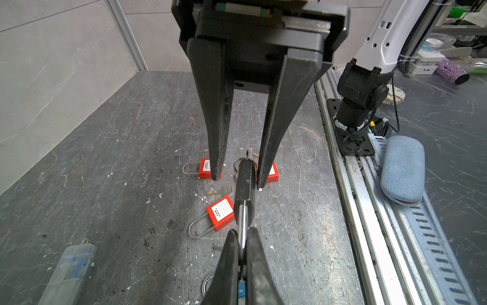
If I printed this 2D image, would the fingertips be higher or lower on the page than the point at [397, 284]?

higher

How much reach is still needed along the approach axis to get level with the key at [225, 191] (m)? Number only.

0.21

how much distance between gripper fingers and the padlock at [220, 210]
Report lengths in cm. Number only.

22

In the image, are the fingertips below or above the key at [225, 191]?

below

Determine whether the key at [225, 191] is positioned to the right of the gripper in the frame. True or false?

false

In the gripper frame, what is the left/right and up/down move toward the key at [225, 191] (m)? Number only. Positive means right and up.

(-0.03, -0.15)

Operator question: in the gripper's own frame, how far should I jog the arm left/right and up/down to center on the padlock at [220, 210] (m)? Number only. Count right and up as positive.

(-0.04, -0.14)

